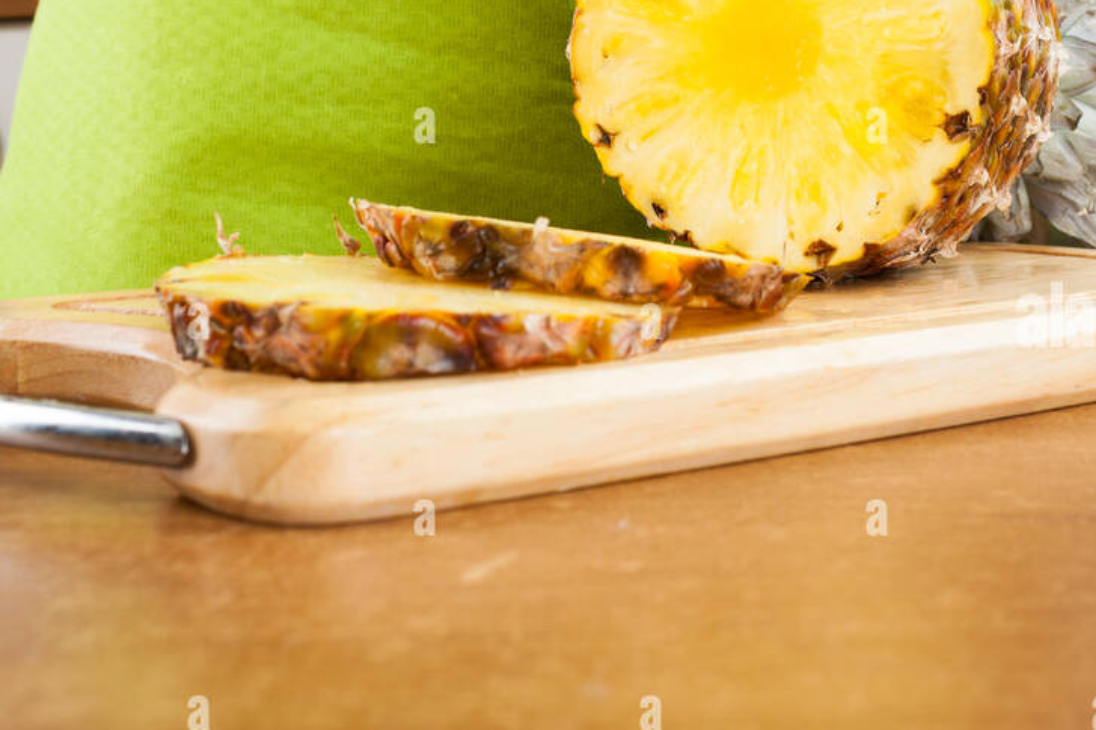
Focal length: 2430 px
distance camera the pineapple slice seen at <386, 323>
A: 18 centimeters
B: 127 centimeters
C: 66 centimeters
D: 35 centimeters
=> C: 66 centimeters
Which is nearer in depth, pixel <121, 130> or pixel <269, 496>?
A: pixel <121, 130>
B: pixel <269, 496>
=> B: pixel <269, 496>
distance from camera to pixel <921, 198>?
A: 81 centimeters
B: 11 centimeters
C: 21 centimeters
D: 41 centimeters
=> A: 81 centimeters
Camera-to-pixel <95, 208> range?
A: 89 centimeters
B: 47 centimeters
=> A: 89 centimeters
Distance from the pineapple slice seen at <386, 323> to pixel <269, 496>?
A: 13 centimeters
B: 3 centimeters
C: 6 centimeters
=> C: 6 centimeters
